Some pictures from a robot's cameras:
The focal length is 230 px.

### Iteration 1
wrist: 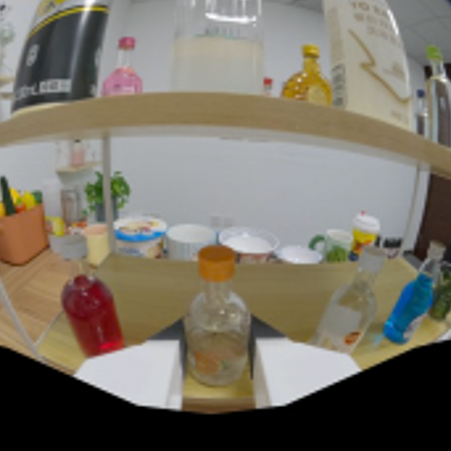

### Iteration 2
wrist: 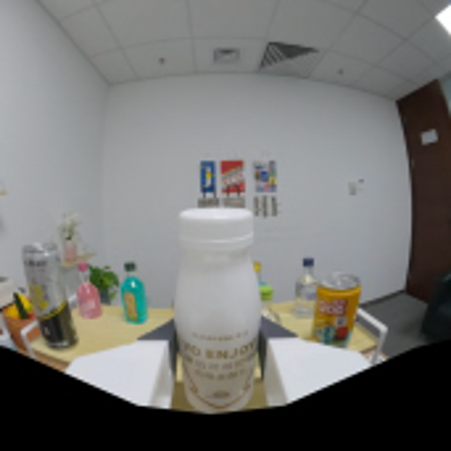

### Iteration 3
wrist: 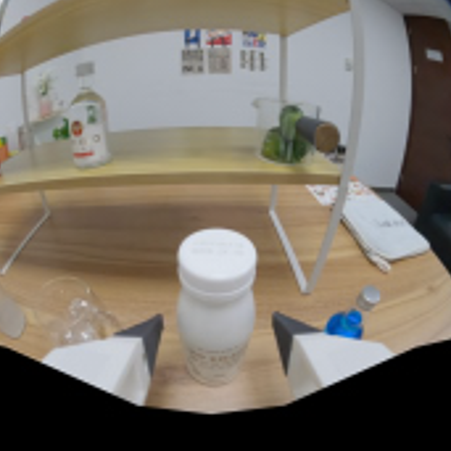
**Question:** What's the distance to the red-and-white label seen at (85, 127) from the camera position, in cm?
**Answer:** About 15.5 centimeters

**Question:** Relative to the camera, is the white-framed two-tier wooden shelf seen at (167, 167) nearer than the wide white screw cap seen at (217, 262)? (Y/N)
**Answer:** N

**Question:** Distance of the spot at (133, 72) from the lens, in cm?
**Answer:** About 151.0 centimeters

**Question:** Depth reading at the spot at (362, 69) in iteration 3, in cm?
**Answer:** About 12.5 centimeters

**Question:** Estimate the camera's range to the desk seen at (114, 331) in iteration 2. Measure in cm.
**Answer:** About 29.8 centimeters

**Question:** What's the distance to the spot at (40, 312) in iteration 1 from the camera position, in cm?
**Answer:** About 32.7 centimeters

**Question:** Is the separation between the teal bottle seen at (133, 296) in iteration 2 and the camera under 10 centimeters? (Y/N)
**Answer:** N

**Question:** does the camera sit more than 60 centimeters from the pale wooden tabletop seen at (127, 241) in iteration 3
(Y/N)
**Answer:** N

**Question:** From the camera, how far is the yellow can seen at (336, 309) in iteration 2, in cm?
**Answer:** About 22.0 centimeters

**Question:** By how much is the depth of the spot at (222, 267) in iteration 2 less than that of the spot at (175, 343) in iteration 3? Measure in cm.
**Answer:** 12.3 centimeters

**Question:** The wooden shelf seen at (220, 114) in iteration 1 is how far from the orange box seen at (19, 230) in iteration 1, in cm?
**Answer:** About 64.2 centimeters

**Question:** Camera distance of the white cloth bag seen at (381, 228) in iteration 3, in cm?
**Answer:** About 36.4 centimeters

